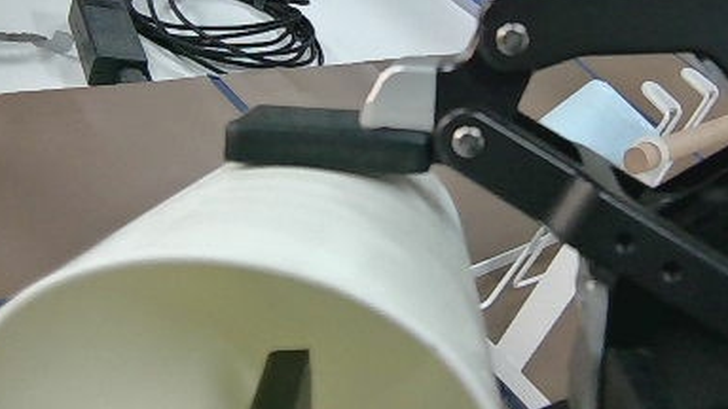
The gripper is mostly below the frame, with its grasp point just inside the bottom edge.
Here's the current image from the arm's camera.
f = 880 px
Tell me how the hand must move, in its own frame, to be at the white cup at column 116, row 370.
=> Looks like 64 mm to the left, 6 mm up and 4 mm back.
